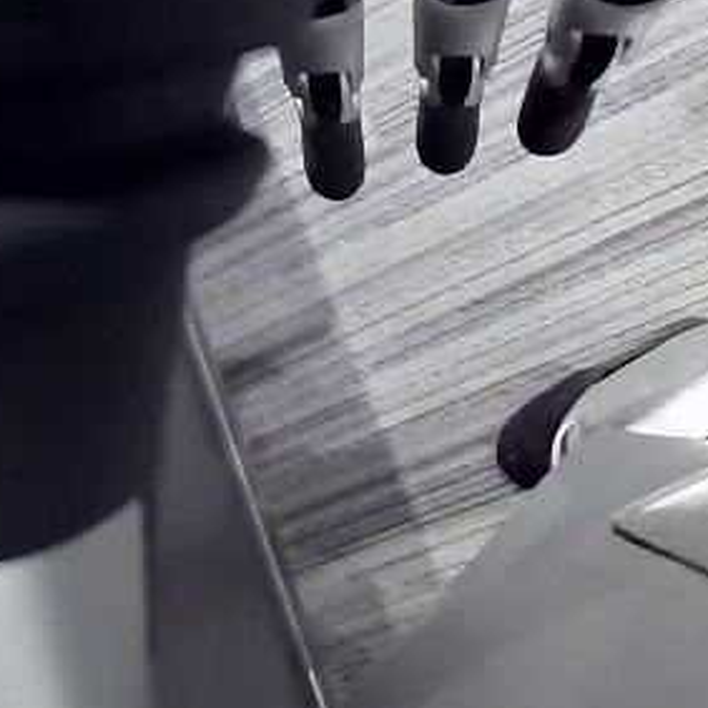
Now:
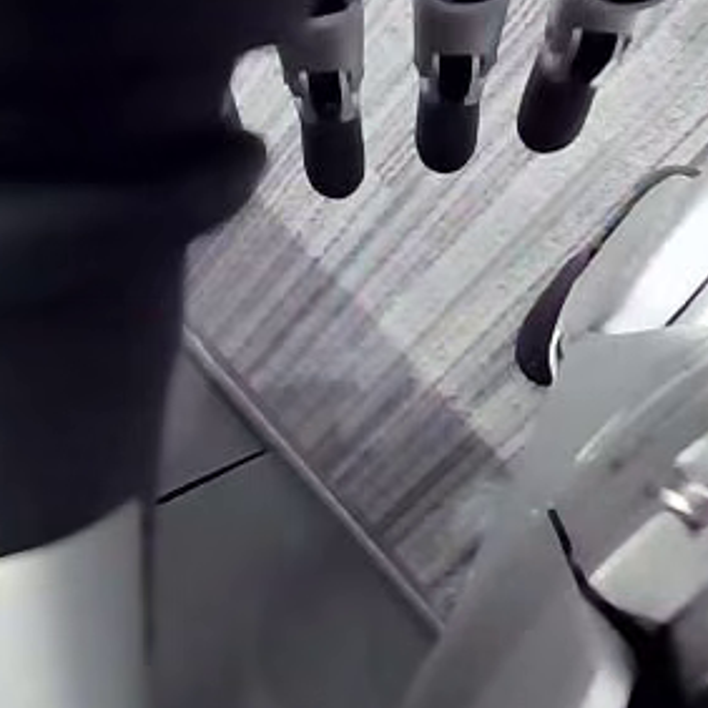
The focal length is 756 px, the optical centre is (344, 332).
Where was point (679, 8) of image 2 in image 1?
[692, 79]
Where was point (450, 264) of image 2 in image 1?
[405, 234]
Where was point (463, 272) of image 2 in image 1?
[414, 245]
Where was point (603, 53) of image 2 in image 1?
on the gripper
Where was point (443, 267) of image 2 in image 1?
[398, 234]
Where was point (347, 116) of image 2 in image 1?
on the gripper
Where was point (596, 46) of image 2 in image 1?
on the gripper
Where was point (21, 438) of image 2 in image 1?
on the gripper
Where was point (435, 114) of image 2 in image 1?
on the gripper
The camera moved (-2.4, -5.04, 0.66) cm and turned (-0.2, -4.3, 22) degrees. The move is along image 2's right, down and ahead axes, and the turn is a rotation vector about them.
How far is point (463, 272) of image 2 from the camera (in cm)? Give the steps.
In image 1: (414, 245)
Lens distortion: small
Without the rotation = (414, 245) rotated by (0.2, 4.3, -22) degrees = (432, 211)
Disparity in y = 211 - 272 = -61 px
Pixels from centre = 211 - 332 = -121 px
Depth = (focal length · move down - pixels from centre · move ahead) / disparity = (756 · (-5.04) - (-121) · 0.66) / (-61) = (-3810.24 - (-79.86)) / (-61) = -3730.38 / (-61) = 61.2 cm
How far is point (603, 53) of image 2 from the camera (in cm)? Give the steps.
In image 1: it moves with the camera, so can't triangulate
Estimated depth ≈ 15.9 cm
